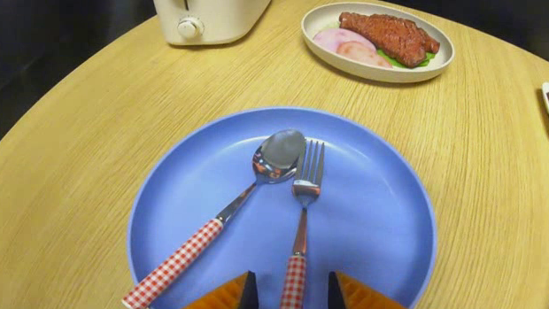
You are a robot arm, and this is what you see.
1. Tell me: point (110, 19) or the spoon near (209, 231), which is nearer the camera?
The spoon near (209, 231).
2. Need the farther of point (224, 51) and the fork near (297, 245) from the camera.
Point (224, 51).
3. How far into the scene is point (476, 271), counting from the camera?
6.5 inches.
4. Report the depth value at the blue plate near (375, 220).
7.6 inches.
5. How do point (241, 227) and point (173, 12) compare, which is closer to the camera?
Point (241, 227).
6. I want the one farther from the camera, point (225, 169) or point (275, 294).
Point (225, 169).
